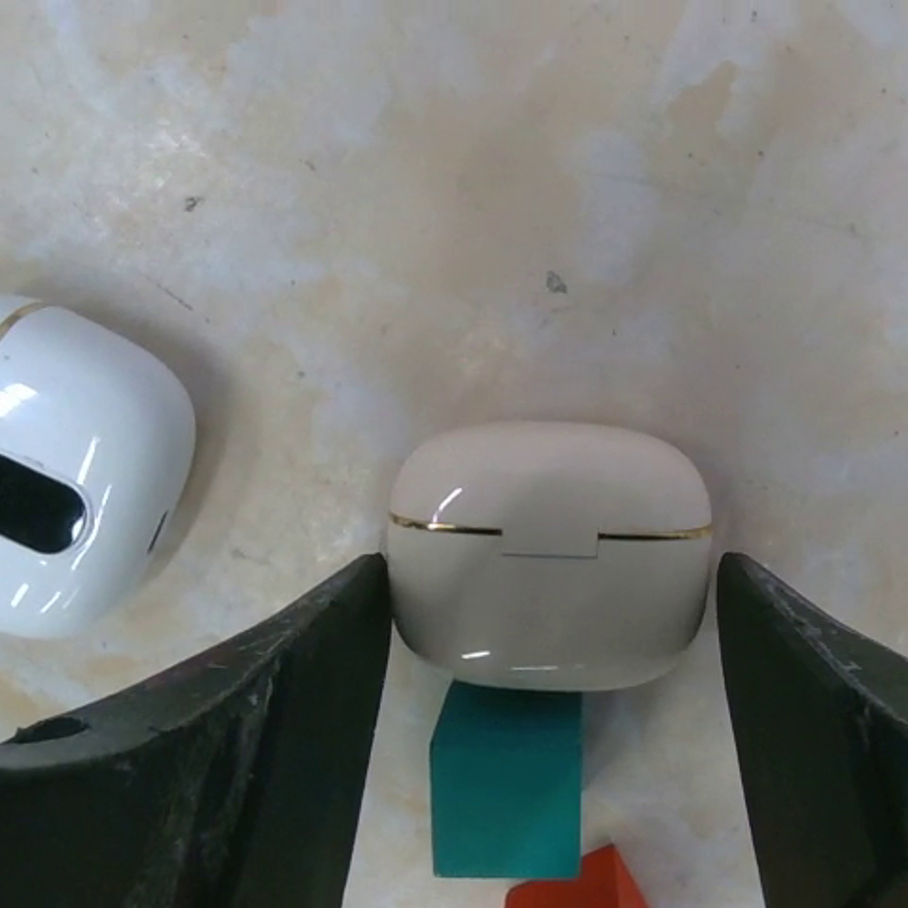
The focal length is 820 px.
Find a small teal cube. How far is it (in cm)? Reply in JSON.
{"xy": [506, 742], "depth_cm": 13.4}
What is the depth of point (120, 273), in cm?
14.1
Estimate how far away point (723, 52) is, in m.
0.136
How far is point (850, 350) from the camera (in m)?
0.146
